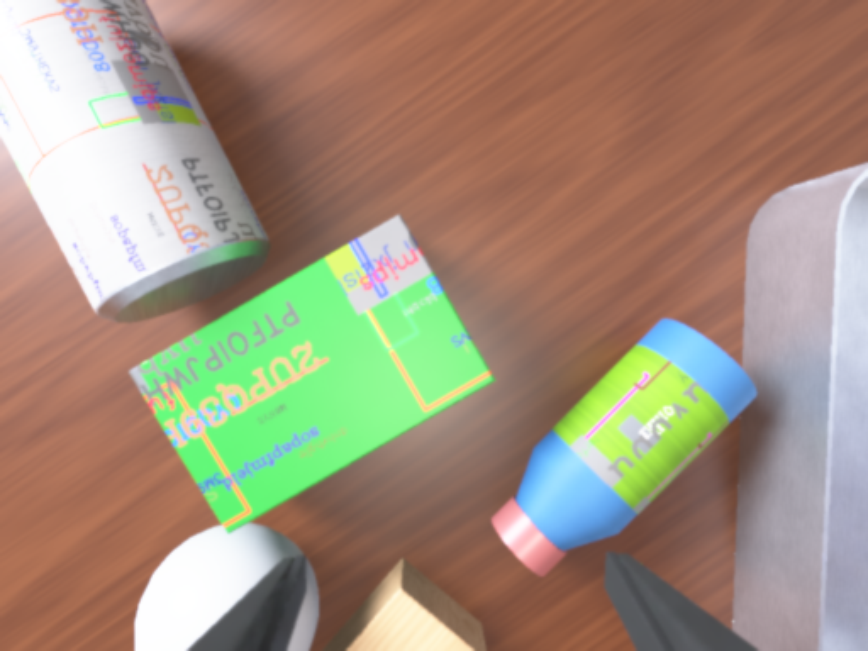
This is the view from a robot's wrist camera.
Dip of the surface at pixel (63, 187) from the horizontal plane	20°
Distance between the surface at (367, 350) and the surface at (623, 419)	9.9 cm
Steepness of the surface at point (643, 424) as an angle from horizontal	22°
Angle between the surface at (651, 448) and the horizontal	1°
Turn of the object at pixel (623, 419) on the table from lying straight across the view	46°
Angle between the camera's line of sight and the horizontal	87°
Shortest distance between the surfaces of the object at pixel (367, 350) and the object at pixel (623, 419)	3.8 cm
